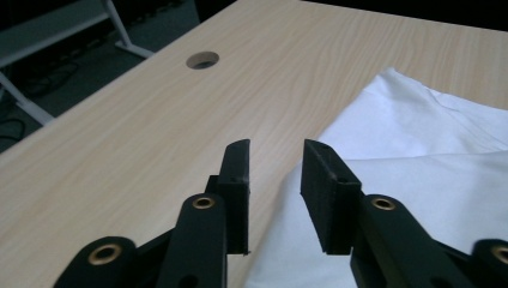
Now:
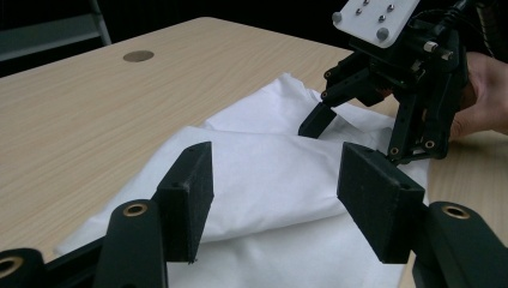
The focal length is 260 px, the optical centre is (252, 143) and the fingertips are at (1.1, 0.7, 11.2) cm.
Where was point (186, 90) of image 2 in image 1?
[279, 103]
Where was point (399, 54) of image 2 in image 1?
out of view
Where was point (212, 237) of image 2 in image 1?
out of view
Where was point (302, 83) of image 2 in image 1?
[419, 83]
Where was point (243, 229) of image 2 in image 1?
out of view
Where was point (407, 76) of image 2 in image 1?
out of view
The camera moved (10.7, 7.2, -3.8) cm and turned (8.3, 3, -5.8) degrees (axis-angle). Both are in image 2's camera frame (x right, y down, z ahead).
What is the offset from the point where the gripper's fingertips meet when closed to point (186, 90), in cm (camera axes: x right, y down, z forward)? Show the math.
Match in image 1: (279, 103)
Lens distortion: small
Without the rotation = (279, 103) rotated by (-8.3, -3, 5.8) degrees = (267, 143)
Disparity in x = 267 - 186 = 81 px
Pixels from centre = 267 - 252 = 15 px
Depth = (focal length · move right - pixels from centre · move ahead) / disparity = (260 · 10.7 - 15 · (-3.8)) / 81 = (2782 - (-57)) / 81 = 2839 / 81 = 35.0 cm
Right of the camera = (x - centre x) · depth / focal length = (186 - 252) · 35.0 / 260 = -8.9 cm
Down from the camera = (y - centre y) · depth / focal length = (90 - 143) · 35.0 / 260 = -7.1 cm
Offset = (right, down, depth) - fingertips = (-8.9, -7.1, 35.0) - (1.1, 0.7, 11.2) = (-10.0, -7.8, 23.8) cm
Between the fingers? no
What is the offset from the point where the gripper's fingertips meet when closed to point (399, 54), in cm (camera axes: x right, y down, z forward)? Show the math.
Match in image 1: out of view, so can't triangulate
Depth by eye ≈ 18.7 cm
Right of the camera = (x - centre x) · depth / focal length = (399 - 252) · 18.7 / 260 = 10.6 cm
Down from the camera = (y - centre y) · depth / focal length = (54 - 143) · 18.7 / 260 = -6.4 cm
Offset = (right, down, depth) - fingertips = (10.6, -6.4, 18.7) - (1.1, 0.7, 11.2) = (9.5, -7.1, 7.5) cm
Between the fingers? no
